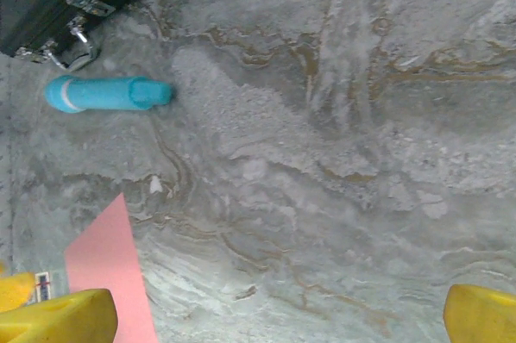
Along the direction of approach, how far does the pink paper at pixel 102,258 lie ahead of the tips in mm? Roughly is fine. -> approximately 256 millimeters
Lateral shift needed to align the end effector with the pink paper at pixel 102,258 in mm? Roughly is fine. -> left: 212 millimeters
